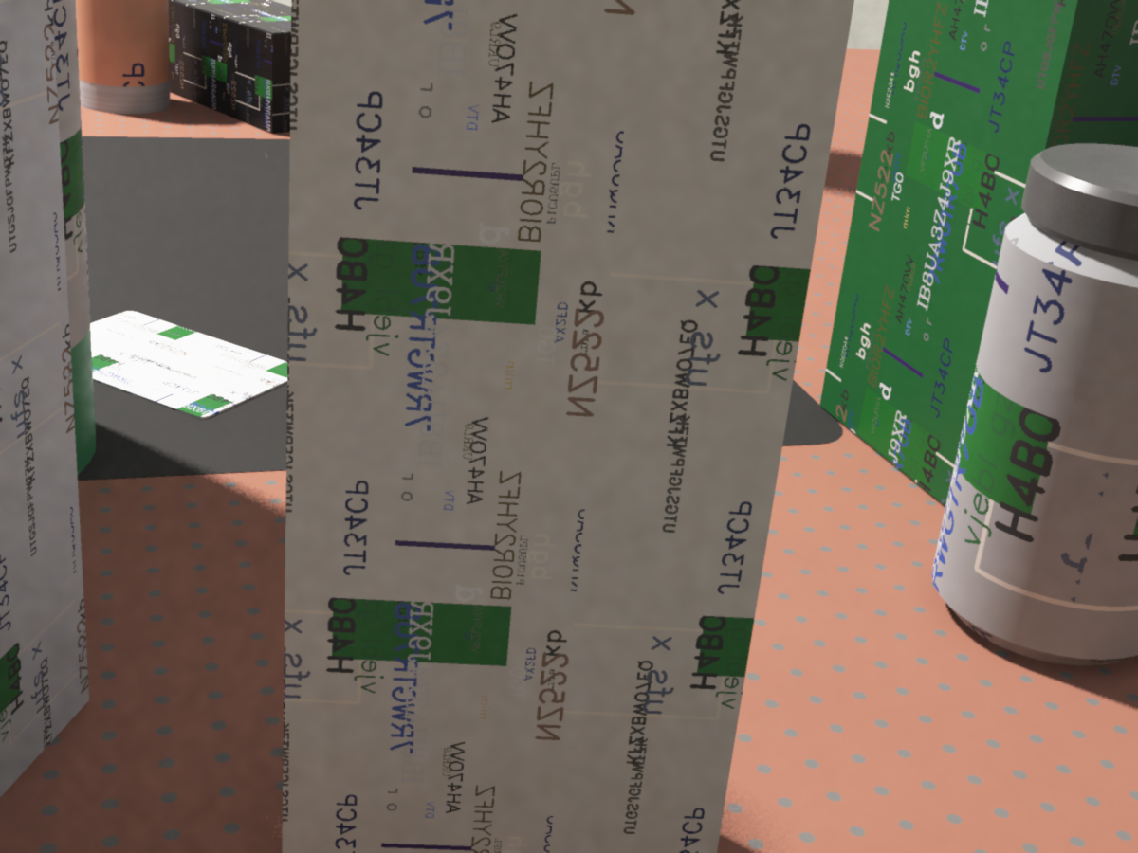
Distance of pixel x=915, y=621 from the lens? A rough figure will do.
41 cm

Looking at this photo, is the card at x=178, y=365 or pixel x=65, y=133 farther from where the picture was taken?
the card at x=178, y=365

Would you say pixel x=658, y=629 sits under 47 cm away from the camera?
yes

Which one is closer to the lens, pixel x=94, y=116 or pixel x=469, y=610, in this image?
pixel x=469, y=610

Pixel x=145, y=90 vs pixel x=135, y=325, which is nearer the lens?
pixel x=135, y=325

